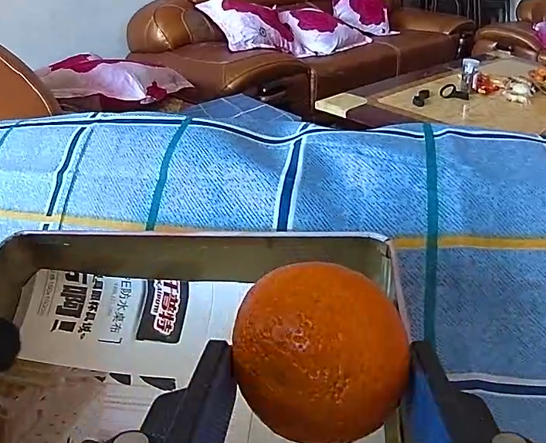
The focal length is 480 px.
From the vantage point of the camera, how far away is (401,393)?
0.342ft

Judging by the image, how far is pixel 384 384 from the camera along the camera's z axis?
0.100 m

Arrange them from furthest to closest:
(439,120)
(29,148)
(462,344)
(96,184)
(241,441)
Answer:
1. (439,120)
2. (29,148)
3. (96,184)
4. (462,344)
5. (241,441)

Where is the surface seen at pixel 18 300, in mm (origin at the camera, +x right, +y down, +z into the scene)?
(-146, 44, 242)

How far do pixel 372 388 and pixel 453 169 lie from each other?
0.177 meters

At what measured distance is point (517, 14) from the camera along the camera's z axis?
10.025 feet

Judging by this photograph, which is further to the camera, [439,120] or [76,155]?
[439,120]

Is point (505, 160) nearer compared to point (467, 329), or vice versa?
point (467, 329)

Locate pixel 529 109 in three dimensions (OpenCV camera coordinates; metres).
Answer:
(0.853, -0.384, 1.396)

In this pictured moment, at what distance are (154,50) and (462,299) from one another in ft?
7.609

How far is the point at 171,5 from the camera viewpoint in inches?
89.13

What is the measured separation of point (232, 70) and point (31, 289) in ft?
5.777

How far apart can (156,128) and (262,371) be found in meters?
0.235

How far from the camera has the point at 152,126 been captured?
30.6 centimetres

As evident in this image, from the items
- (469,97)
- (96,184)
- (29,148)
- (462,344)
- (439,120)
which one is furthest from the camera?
(469,97)

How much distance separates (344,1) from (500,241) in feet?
9.359

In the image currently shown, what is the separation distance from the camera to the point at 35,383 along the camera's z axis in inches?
7.95

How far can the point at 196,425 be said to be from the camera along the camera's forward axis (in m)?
0.083

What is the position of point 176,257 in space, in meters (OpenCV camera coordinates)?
(-0.048, 0.018, 0.234)

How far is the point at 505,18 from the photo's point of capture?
3.389 meters

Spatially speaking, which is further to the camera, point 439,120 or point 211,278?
point 439,120

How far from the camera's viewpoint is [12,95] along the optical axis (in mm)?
987

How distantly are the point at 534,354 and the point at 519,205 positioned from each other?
0.080m
